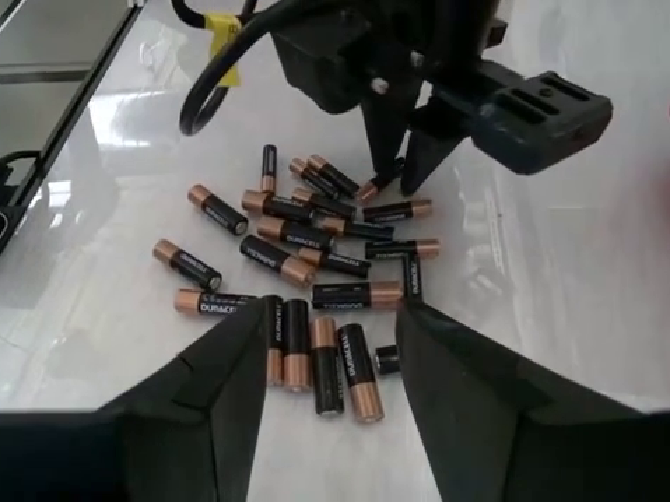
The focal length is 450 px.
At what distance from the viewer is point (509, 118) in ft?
0.619

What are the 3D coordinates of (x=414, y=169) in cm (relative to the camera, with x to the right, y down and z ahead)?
(4.6, -4.7, 27.1)

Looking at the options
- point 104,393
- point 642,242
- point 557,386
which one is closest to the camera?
point 557,386

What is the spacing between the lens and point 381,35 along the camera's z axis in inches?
7.35

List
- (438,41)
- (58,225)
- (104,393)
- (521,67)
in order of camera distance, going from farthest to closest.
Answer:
(521,67), (58,225), (104,393), (438,41)

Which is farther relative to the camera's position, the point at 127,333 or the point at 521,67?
the point at 521,67

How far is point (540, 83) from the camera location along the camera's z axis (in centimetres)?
20.0

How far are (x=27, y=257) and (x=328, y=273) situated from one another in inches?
8.32

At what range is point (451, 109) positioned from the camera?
22.1cm

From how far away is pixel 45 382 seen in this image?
0.803 feet

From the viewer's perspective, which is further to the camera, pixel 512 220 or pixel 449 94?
pixel 512 220

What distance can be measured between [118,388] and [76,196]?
16.2cm

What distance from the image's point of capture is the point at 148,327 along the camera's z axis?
10.22 inches

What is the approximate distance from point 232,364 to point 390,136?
0.232 metres

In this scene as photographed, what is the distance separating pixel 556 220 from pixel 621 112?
108 mm

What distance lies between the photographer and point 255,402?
0.286ft

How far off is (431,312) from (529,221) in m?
0.208

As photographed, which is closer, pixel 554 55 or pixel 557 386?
pixel 557 386

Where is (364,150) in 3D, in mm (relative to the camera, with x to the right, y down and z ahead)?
(20, -71, 325)

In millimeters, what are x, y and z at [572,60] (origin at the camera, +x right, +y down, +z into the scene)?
(178, -144, 359)

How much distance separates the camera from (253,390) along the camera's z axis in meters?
0.085

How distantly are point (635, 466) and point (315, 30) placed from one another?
18.7cm

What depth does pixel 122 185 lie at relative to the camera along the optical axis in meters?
0.326
